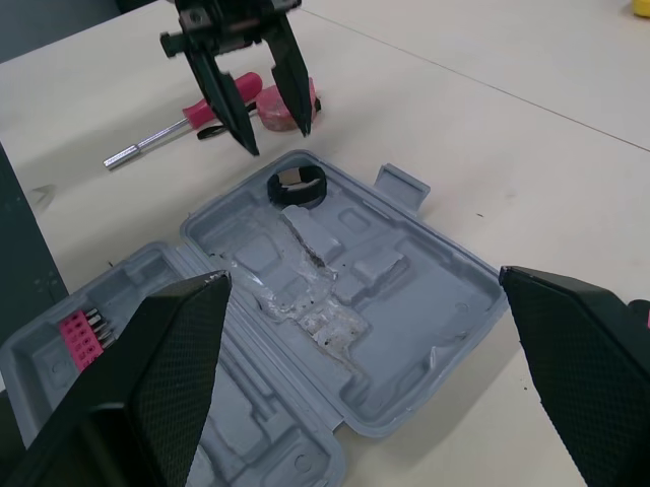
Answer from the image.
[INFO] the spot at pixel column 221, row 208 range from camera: 11.8 inches
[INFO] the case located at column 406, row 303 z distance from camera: 9.4 inches
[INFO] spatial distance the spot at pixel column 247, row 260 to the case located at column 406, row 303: 4.4 inches
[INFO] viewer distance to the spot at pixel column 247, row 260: 10.8 inches
